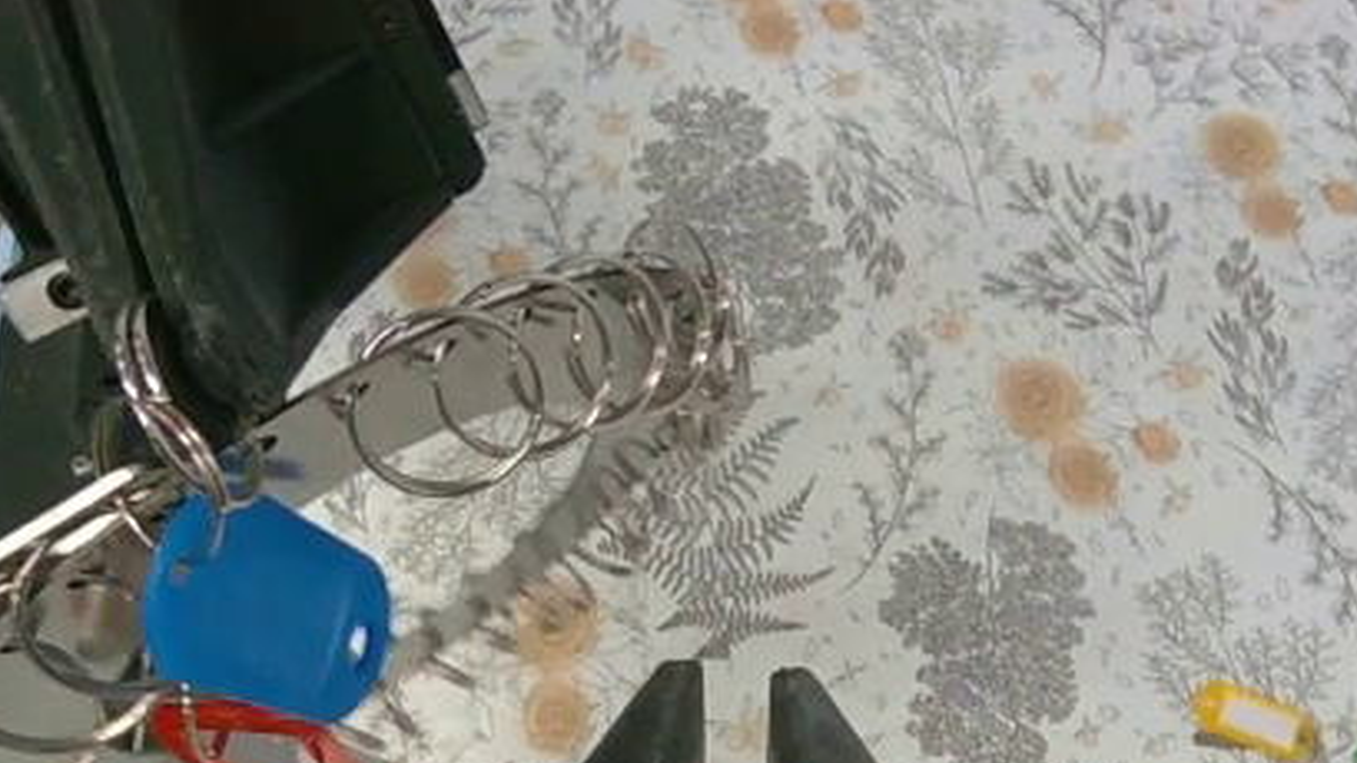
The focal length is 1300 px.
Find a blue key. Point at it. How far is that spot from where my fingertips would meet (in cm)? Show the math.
Where the fingertips would meet: at (735, 698), depth ≈ 14.9 cm
Blue key: at (270, 618), depth ≈ 13.6 cm
Ahead = object depth − fingertip depth = 13.6 − 14.9 = -1.3 cm
Right of the fingertips ≈ -4.9 cm
Down from the fingertips ≈ -1.0 cm
Straight-line distance = √(ahead² + right² + down²) = √((-1.3)² + (-4.9)² + (-1.0)²) = 5.2 cm
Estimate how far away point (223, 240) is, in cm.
13.5
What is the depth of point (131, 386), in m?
0.126
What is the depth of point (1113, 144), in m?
0.638
